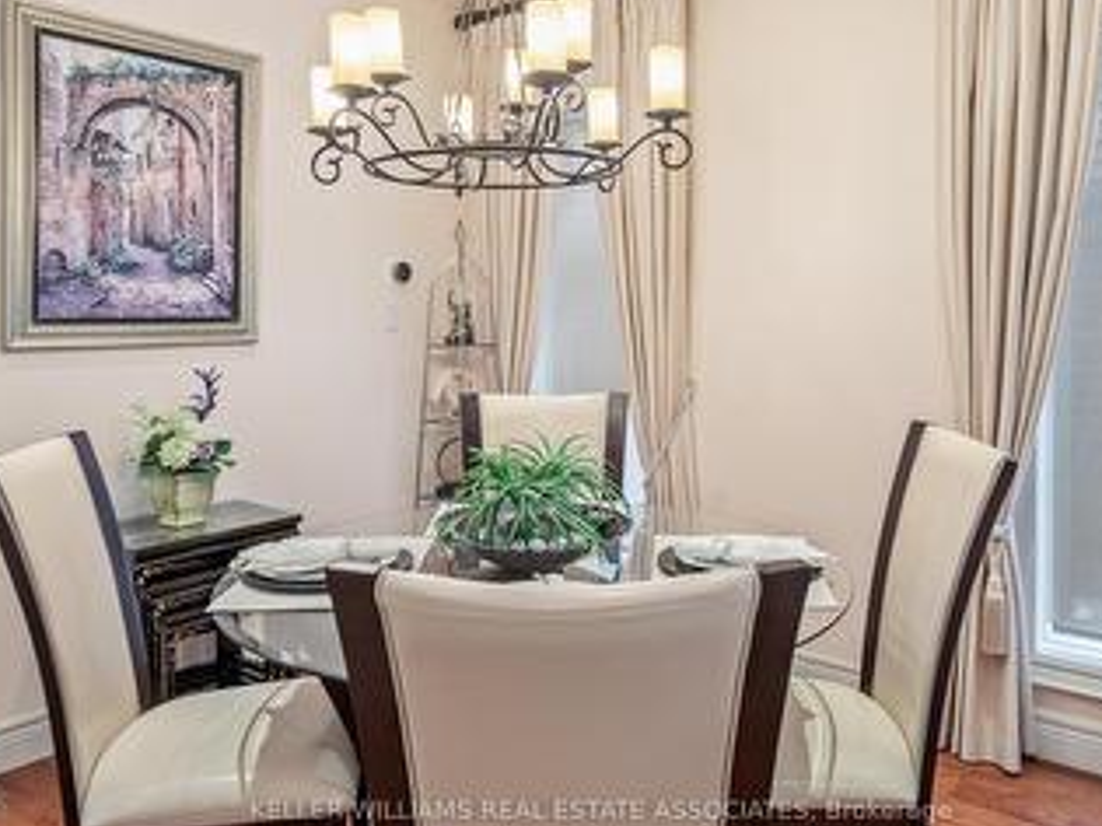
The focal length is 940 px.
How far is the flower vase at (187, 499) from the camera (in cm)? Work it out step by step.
Opposite edges: (157, 487), (216, 487)
Real span ≈ 18.4 cm
Span in the image = 216 − 157 = 59 px
Distance = focal length × real span ÷ span in the image = 940 × 18.4 ÷ 59 = 293.2 cm
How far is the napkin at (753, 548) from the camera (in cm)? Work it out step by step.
Opposite edges: (656, 552), (820, 548)
Real span ≈ 37.6 cm
Span in the image = √((820 − 656)² + (552 − 548)²) = 164 px
Distance = focal length × real span ÷ span in the image = 940 × 37.6 ÷ 164 = 215.5 cm
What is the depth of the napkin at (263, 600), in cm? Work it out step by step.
Opposite edges: (210, 600), (331, 599)
Real span ≈ 23.7 cm
Span in the image = √((331 − 210)² + (600 − 599)²) = 121 px
Distance = focal length × real span ÷ span in the image = 940 × 23.7 ÷ 121 = 184.1 cm
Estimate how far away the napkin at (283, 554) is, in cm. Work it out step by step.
Opposite edges: (229, 565), (349, 550)
Real span ≈ 26.8 cm
Span in the image = √((349 − 229)² + (565 − 550)²) = 121 px
Distance = focal length × real span ÷ span in the image = 940 × 26.8 ÷ 121 = 208.2 cm
